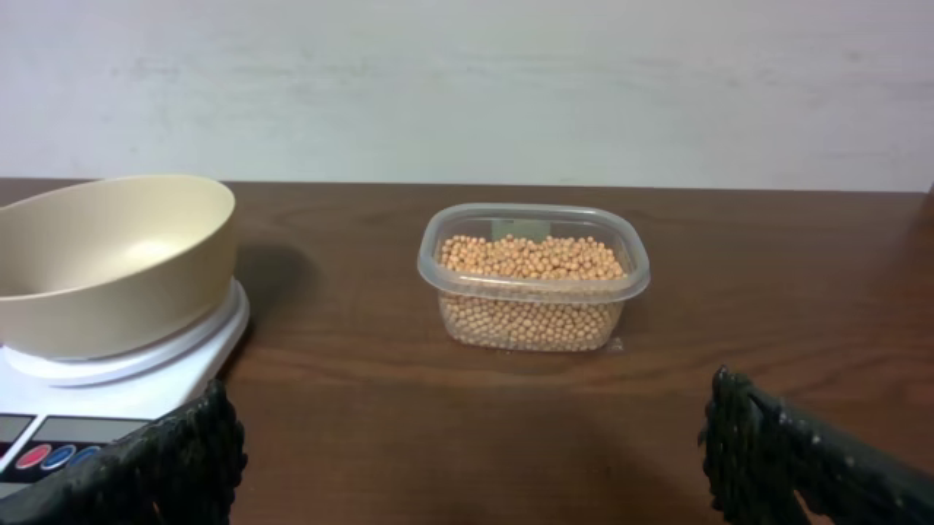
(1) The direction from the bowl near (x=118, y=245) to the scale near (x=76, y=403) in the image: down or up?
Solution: down
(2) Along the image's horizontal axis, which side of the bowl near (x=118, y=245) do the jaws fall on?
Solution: right
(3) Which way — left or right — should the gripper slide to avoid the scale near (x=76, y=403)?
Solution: right
